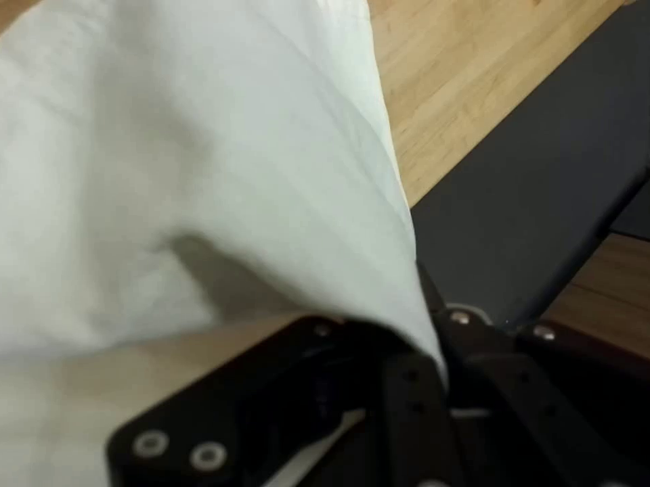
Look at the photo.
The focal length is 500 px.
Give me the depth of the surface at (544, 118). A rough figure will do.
80 inches
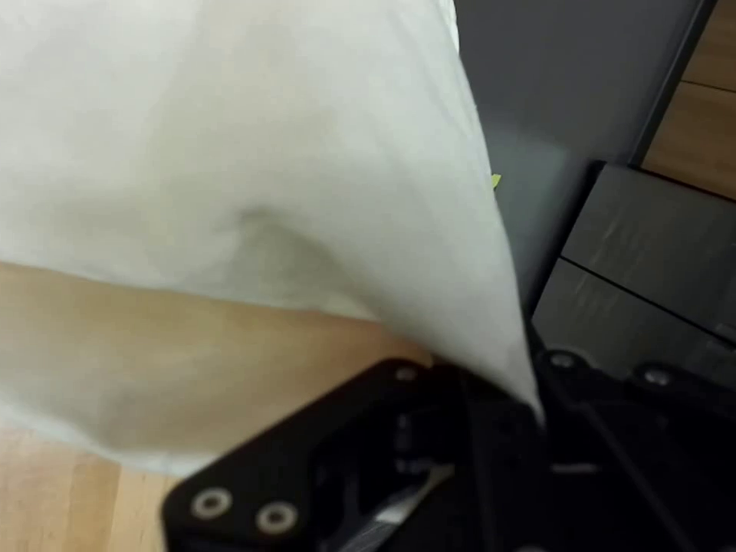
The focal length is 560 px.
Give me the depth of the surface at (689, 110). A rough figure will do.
76 inches
